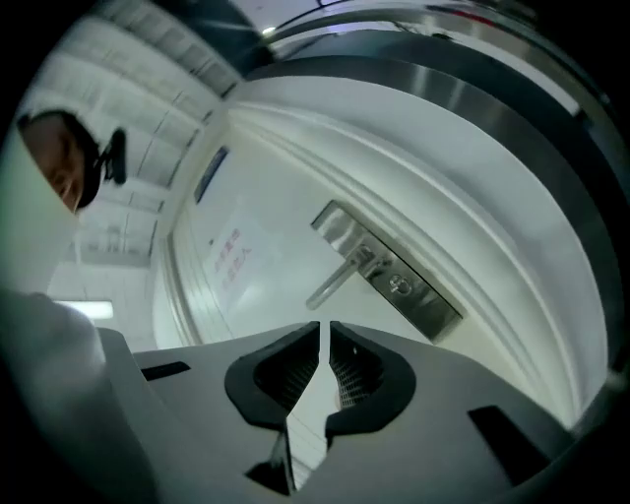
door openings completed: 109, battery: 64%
Question: What depth would a depth sensor at the camera report for the point at 375,235 (m)? No need to be exact. Format: JSON
Answer: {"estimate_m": 0.24}

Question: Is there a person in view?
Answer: Yes, at the left edge.

Question: what is distance of the spot seen at 403,284 to the camera
(Unit: m) No need to be exact. Format: JSON
Answer: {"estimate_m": 0.21}

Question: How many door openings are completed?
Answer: 109 door openings.

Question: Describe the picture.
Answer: A fisheye view past a gripper's jaws shows a white door with a metal handle plate and a sign with red writing, with part of a person at the left.

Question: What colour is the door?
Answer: The door is white.

